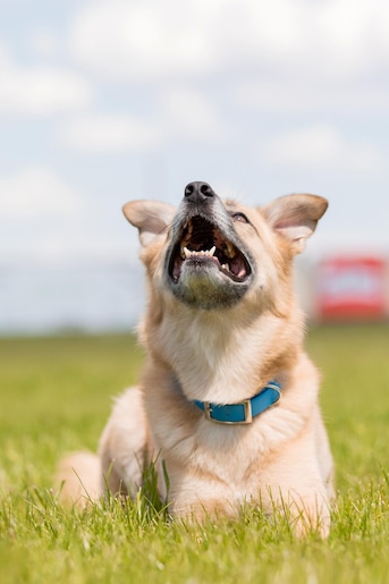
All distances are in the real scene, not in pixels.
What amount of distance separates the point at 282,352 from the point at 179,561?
1.58 m

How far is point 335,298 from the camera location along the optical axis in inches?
1391

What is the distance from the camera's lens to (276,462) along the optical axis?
4449 mm

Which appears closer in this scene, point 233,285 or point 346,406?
point 233,285

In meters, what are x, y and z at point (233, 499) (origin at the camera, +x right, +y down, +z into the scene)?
(0.18, 0.99, 4.35)

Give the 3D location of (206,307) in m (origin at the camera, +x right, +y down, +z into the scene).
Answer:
(0.06, 0.08, 4.62)

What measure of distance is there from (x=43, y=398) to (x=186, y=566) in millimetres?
9654

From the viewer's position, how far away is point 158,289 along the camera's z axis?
478cm

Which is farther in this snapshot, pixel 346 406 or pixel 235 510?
pixel 346 406

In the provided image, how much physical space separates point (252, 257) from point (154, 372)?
2.66 feet

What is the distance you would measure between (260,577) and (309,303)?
32735mm

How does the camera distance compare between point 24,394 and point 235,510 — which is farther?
point 24,394

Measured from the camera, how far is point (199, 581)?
3.05 m

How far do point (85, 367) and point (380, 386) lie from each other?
22.9 ft

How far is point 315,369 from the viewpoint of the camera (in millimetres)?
4978

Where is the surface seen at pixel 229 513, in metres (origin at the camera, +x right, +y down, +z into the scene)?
(0.17, 1.04, 4.30)

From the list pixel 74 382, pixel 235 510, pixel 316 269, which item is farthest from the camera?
pixel 316 269

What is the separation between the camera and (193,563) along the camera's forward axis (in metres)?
3.33

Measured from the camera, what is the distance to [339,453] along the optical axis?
662cm

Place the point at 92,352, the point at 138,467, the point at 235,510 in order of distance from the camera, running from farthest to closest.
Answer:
the point at 92,352, the point at 138,467, the point at 235,510

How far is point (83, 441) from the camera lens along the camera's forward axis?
26.0ft

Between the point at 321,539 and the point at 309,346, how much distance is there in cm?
1940

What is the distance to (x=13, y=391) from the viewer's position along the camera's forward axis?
46.2 ft
